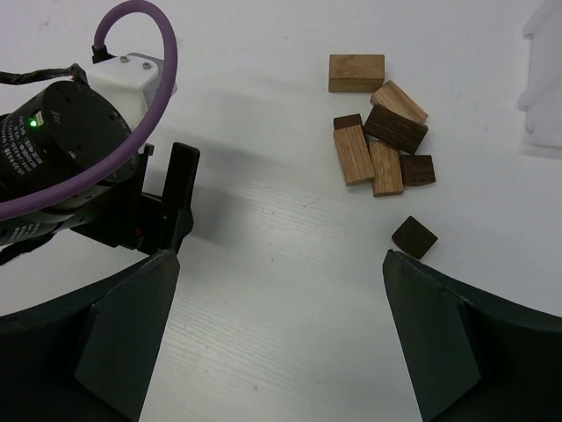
Input: Looking at this frame, how far are the fingertips from the dark block at (x=413, y=237)? Give it in centimetres.
Output: I'd put it at 23.7 centimetres.
Input: fingertips to the mid-brown wood block at (x=418, y=173) under 60 centimetres? (Y/N)
Output: Y
Input: find the forward offset of the brown wooden block at (x=354, y=72) from the fingertips along the tool axis
Give it in centimetres.
Output: About 27.4 centimetres, forward only.
